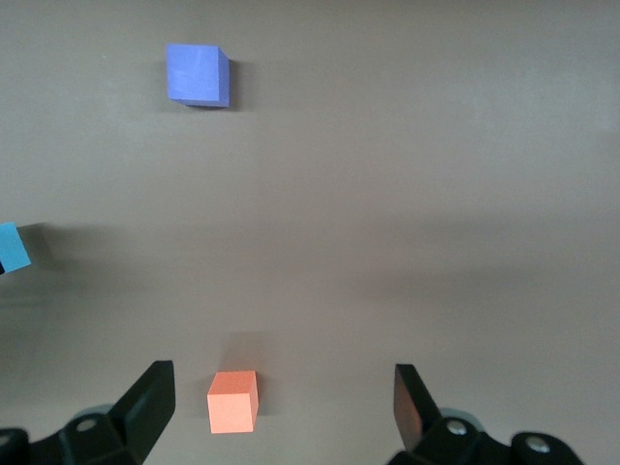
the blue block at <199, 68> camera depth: 42.8 centimetres
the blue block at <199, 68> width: 7.1 centimetres
